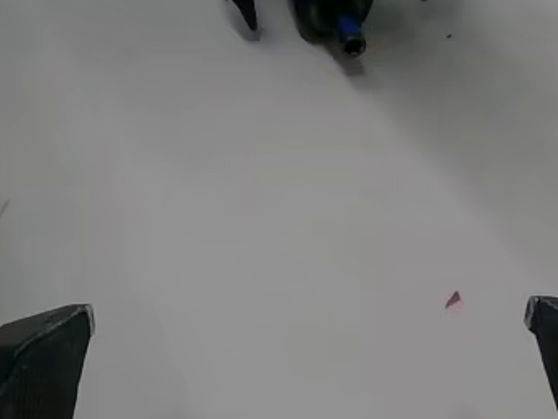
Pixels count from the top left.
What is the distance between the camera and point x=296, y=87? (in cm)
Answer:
26.4 cm or so.
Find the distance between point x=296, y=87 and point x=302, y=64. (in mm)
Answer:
Estimated: 15 mm.
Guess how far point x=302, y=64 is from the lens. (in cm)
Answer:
Approximately 27.4 cm.
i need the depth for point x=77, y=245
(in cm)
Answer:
Somewhere near 21.0 cm.
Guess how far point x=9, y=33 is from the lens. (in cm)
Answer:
Depth: 28.7 cm.
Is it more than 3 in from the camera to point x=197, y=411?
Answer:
Yes
